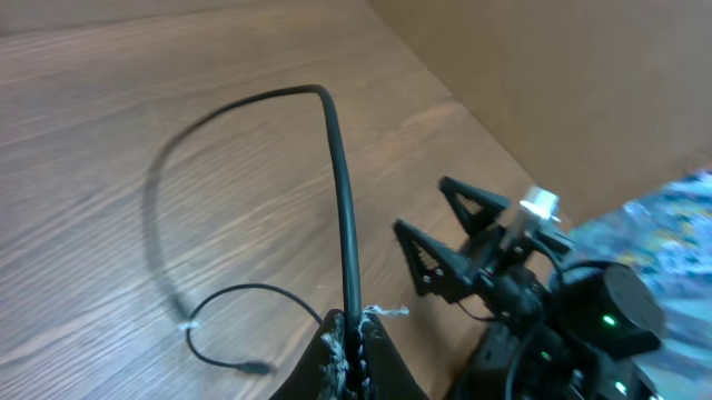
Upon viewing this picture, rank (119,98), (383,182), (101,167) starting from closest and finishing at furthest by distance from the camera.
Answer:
(101,167) < (119,98) < (383,182)

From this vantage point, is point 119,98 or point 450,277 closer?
point 450,277

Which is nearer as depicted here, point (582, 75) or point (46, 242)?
point (46, 242)

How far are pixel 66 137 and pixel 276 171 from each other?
0.863 ft

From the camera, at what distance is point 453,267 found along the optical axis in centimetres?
33.0

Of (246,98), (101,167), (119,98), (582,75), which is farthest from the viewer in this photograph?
(582,75)

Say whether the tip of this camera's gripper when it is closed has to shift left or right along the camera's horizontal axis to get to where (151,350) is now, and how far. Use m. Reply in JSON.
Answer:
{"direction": "left", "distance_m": 0.213}

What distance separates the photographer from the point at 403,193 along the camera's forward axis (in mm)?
657

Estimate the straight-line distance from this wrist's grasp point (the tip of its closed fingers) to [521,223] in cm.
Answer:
27.4

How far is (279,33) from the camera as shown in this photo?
0.72m

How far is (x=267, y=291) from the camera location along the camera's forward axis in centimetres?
45.9

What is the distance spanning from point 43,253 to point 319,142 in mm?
396

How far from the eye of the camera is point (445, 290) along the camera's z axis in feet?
1.14

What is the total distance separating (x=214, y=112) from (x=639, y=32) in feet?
2.46

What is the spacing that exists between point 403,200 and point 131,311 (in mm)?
435

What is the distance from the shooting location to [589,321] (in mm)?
311

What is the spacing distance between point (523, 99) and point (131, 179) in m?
0.78

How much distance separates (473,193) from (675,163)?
0.56m

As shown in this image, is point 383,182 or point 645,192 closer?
point 383,182

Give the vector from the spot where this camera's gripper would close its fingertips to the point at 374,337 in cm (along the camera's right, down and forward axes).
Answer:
(0.5, -0.5, -2.0)

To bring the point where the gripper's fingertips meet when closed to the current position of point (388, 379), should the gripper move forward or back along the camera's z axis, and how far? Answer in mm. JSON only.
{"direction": "back", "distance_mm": 36}

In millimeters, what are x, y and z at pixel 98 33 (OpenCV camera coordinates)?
(-385, -249, 533)

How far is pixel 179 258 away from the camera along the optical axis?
431 millimetres

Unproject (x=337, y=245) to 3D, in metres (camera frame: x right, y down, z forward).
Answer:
(-0.029, 0.066, 0.540)

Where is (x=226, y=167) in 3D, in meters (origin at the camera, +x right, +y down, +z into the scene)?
(-0.188, -0.049, 0.521)

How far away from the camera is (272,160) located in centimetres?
56.3

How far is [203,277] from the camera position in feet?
1.42
